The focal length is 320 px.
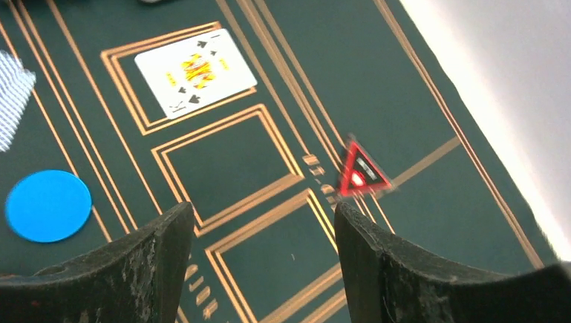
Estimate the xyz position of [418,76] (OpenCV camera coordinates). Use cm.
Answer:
(15.7, -10.0, 38.5)

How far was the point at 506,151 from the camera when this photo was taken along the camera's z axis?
400mm

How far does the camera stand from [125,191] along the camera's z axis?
0.244m

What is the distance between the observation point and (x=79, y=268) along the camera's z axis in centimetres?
7.4

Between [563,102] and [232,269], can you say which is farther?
[563,102]

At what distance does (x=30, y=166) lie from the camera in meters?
0.227

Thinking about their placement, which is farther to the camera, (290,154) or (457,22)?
(457,22)

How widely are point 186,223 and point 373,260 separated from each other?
8.0 centimetres

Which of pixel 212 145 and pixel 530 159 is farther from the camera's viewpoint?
pixel 530 159

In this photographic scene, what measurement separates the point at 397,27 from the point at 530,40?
13.7 centimetres

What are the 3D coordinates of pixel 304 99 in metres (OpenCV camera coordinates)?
(0.019, -0.062, 0.323)

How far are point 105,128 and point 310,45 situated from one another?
0.709ft

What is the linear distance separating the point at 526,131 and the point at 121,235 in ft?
1.455

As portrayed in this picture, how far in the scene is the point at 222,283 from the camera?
0.249m

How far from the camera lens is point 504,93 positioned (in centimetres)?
38.6

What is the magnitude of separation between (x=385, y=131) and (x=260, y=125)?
137 mm

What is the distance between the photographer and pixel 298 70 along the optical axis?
1.083ft

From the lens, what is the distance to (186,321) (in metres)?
0.233

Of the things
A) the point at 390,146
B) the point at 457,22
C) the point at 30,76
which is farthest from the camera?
the point at 457,22

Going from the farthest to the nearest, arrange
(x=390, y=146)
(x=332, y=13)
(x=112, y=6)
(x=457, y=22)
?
(x=457, y=22), (x=332, y=13), (x=390, y=146), (x=112, y=6)

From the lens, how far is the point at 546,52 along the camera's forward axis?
339 mm

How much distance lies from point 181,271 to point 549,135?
1.389 feet

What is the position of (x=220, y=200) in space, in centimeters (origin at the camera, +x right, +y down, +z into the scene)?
(-5.5, 3.2, 26.7)
